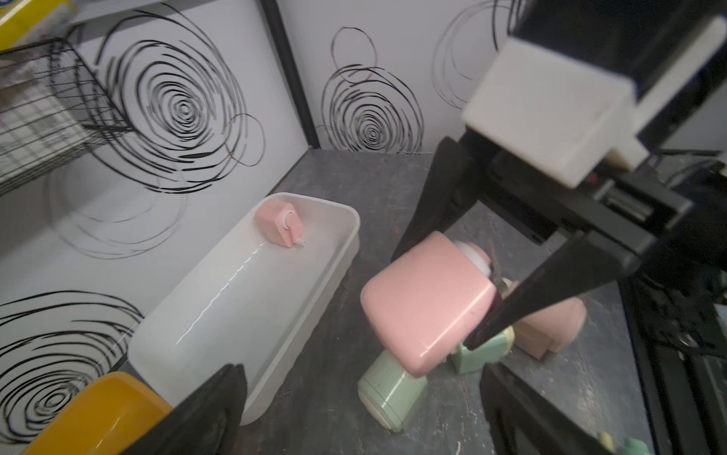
Q1. If the camera faces along -z, as in OpenGL, which would have the smaller z coordinate, the pink sharpener at pixel (428, 299) or the green sharpener at pixel (390, 391)?
(A) the pink sharpener
(B) the green sharpener
A1. B

Q2. Plotting raw top-origin pixel (x, y) centers on a standard y-up chart, which point sits nearer the chart's top, the pink sharpener at pixel (428, 299) or the green sharpener at pixel (390, 391)?
(A) the pink sharpener
(B) the green sharpener
A2. B

Q3. If you moved straight from the lens to each object at the same pace, which trip, to the green sharpener at pixel (390, 391) or the pink sharpener at pixel (428, 299), would be quicker?
(A) the green sharpener
(B) the pink sharpener
A3. B

Q4. Sliding a ruler held flat across the picture from its top edge downward, which of the pink sharpener at pixel (428, 299) or the green sharpener at pixel (390, 391) does the ruler reach first?
(A) the green sharpener
(B) the pink sharpener
A4. B

